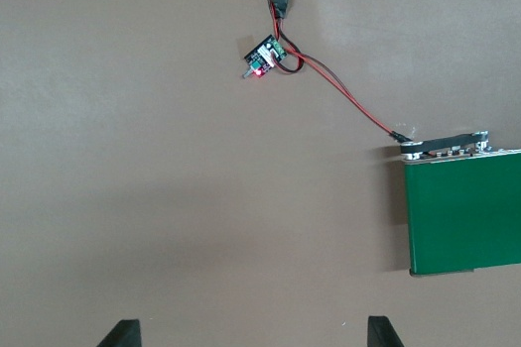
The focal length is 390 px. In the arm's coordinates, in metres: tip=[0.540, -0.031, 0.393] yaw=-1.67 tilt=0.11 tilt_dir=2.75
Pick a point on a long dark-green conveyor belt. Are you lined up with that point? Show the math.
Long dark-green conveyor belt: pixel (516, 208)
Where the gripper would land: (282, 171)
Gap right in the picture ≈ 0.300 m
Gap up in the picture ≈ -0.042 m
Picture right, in the arm's axes = (cos(yaw), sin(yaw)) = (cos(-1.67), sin(-1.67)) = (-0.099, -0.995)
Picture up, in the arm's axes = (-sin(yaw), cos(yaw)) = (0.995, -0.099)
Move = gap right × picture right + gap up × picture up = 0.300 × (-0.099, -0.995) + (-0.042) × (0.995, -0.099) = (-0.071, -0.294) m
Goal = tip + move = (0.540, -0.031) + (-0.071, -0.294) = (0.469, -0.325) m
Length of the move = √((-0.071)² + (-0.294)²) = 0.302 m
Lined up (within 0.02 m)? 0.302 ≥ 0.02, so no
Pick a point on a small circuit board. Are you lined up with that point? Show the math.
Small circuit board: pixel (265, 57)
Where the gripper would land: (282, 171)
Gap right in the picture ≈ -0.020 m
Gap up in the picture ≈ 0.158 m
Picture right, in the arm's axes = (cos(yaw), sin(yaw)) = (cos(-1.67), sin(-1.67)) = (-0.099, -0.995)
Picture up, in the arm's axes = (-sin(yaw), cos(yaw)) = (0.995, -0.099)
Move = gap right × picture right + gap up × picture up = -0.020 × (-0.099, -0.995) + 0.158 × (0.995, -0.099) = (0.159, 0.004) m
Goal = tip + move = (0.540, -0.031) + (0.159, 0.004) = (0.699, -0.027) m
Length of the move = √(0.159² + 0.004²) = 0.159 m
Lined up (within 0.02 m)? 0.159 ≥ 0.02, so no
